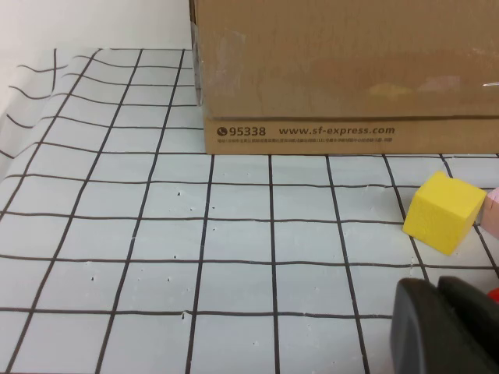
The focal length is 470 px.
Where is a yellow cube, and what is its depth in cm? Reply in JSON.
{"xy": [445, 213], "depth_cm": 32.5}
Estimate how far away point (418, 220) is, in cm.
33.8
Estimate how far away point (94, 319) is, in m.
0.291
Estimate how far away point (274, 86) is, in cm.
36.8
